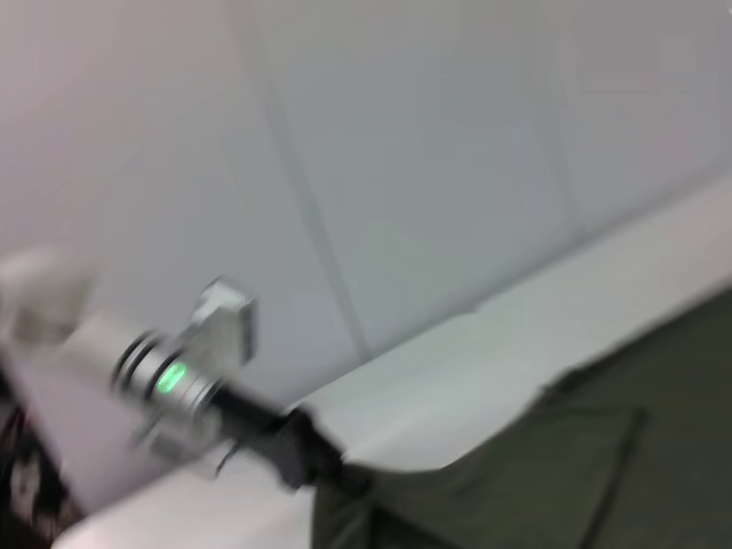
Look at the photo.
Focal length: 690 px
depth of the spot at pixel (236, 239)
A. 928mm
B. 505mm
A. 928mm
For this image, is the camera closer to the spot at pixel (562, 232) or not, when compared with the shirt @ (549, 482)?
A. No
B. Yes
A. No
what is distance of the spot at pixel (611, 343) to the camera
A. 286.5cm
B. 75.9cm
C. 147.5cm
B. 75.9cm
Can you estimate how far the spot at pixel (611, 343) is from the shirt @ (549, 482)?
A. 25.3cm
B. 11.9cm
A. 25.3cm
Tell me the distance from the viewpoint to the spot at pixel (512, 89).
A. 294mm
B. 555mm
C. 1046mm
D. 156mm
C. 1046mm
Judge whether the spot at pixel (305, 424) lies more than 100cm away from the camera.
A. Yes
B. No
B. No
